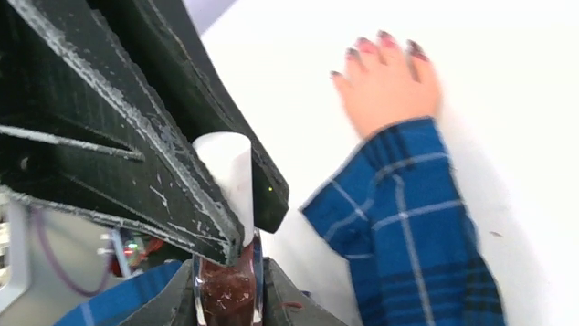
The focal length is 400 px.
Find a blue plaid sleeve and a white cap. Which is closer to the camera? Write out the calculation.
Blue plaid sleeve: pixel (385, 211), depth ≈ 31.5 cm
White cap: pixel (221, 147), depth ≈ 10.0 cm
Compare the depths: 10.0 < 31.5
Closer: white cap
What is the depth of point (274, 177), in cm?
11.3
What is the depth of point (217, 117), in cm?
10.8
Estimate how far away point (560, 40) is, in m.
0.34
